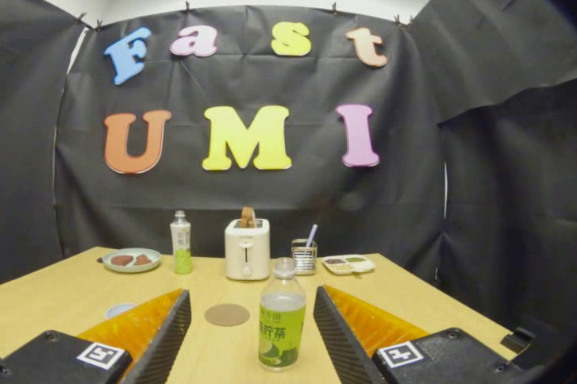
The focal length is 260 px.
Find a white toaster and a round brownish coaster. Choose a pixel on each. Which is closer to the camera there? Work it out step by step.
White toaster: at (245, 237), depth ~ 65.9 cm
Round brownish coaster: at (228, 314), depth ~ 45.9 cm
Comparison: 45.9 < 65.9
Answer: round brownish coaster
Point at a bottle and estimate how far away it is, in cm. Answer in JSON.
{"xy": [281, 314], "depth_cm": 26.8}
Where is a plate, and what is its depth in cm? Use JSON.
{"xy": [150, 253], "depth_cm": 81.8}
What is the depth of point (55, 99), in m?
0.898
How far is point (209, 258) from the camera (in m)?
0.900
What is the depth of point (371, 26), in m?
1.013
